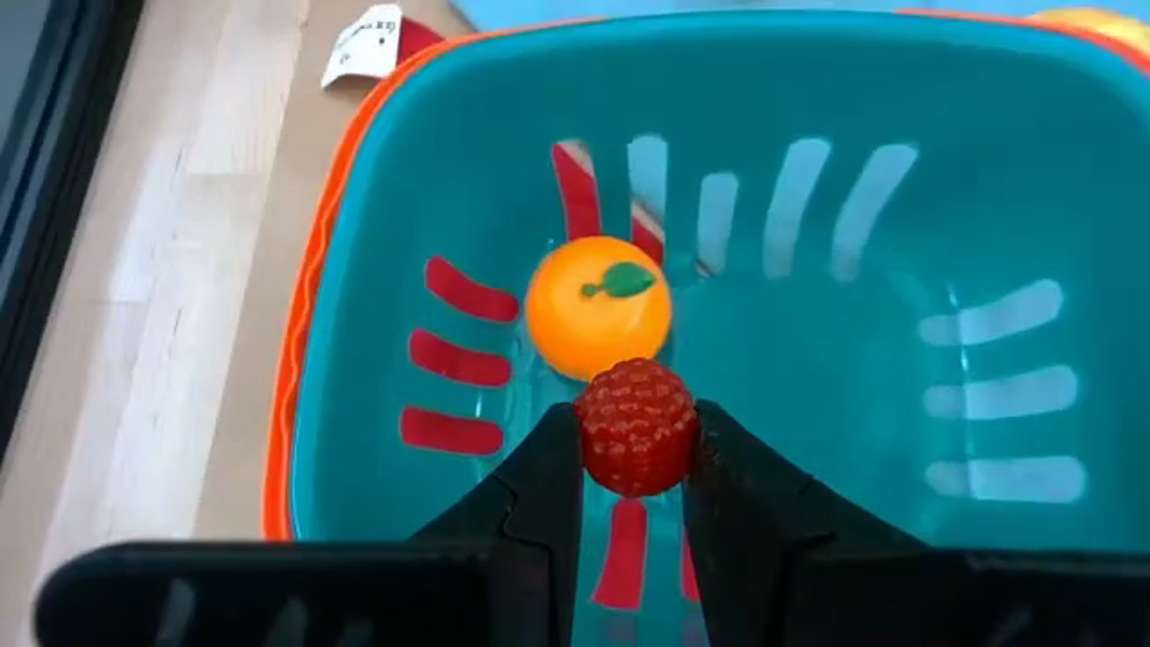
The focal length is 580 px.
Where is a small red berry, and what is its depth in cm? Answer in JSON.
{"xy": [633, 426], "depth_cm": 9.6}
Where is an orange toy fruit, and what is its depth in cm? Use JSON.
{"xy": [597, 306], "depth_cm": 19.0}
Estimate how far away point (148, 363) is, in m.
0.26
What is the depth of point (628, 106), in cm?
17.8
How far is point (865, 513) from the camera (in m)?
0.07
